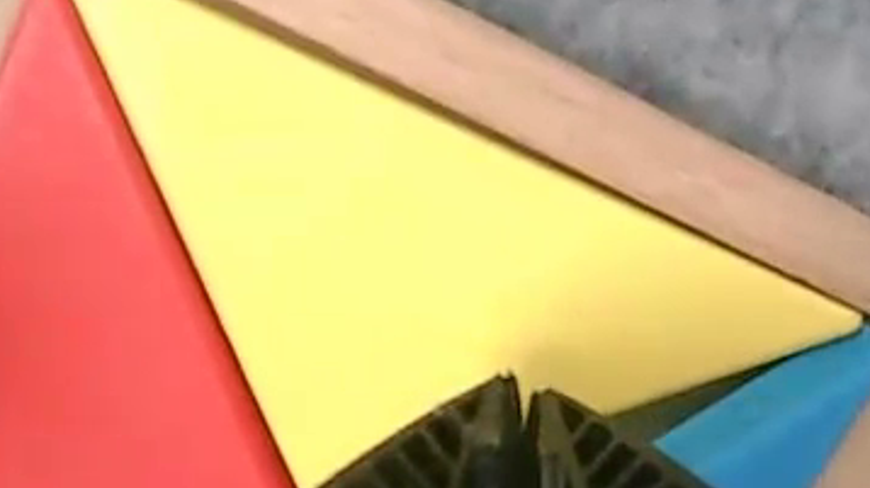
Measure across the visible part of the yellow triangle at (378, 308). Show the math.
True size ≈ 4.8 cm
Edge pixels: (296, 486), (463, 127)
Size in pixels = √((463 − 296)² + (486 − 127)²) = 396 px
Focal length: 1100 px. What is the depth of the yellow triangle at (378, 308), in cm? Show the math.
Distance = focal length × true size / size in pixels = 1100 × 4.8 / 396 = 13.3 cm
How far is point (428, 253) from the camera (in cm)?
12.6
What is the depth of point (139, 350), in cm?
12.6
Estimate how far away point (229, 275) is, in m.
0.12
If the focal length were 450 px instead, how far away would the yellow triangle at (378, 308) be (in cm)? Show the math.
Distance = focal length × true size / size in pixels = 450 × 4.8 / 396 = 5.5 cm
